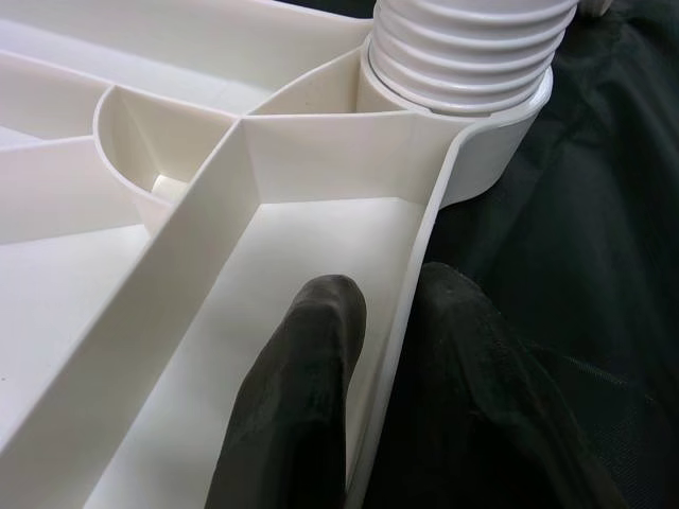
<question>From the camera, how far is the surface at <631, 375>? Roughly is fine.</question>
<answer>5 inches</answer>
<question>distance camera the surface at <512, 28>
Roughly is fine.</question>
<answer>4 inches</answer>
<question>how far away is the surface at <22, 110> from the camera in this shot
Roughly is fine.</question>
<answer>6 inches</answer>
